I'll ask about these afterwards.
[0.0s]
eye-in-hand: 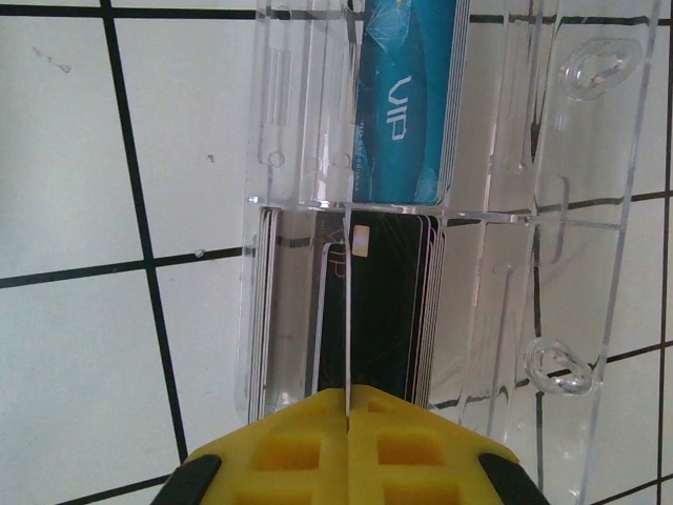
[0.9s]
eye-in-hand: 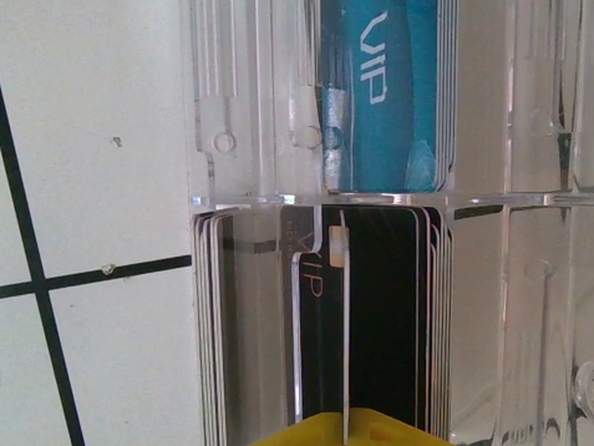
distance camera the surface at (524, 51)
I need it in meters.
Somewhere near 0.190 meters.
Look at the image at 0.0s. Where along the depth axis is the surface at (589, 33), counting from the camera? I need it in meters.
Roughly 0.225 meters.
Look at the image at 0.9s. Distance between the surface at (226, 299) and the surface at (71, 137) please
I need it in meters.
The distance is about 0.070 meters.
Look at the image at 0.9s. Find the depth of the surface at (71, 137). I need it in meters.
0.159 meters.
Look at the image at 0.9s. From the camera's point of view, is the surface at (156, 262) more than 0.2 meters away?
Nope
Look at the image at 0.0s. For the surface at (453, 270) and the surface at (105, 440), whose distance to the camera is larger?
It would be the surface at (453, 270).
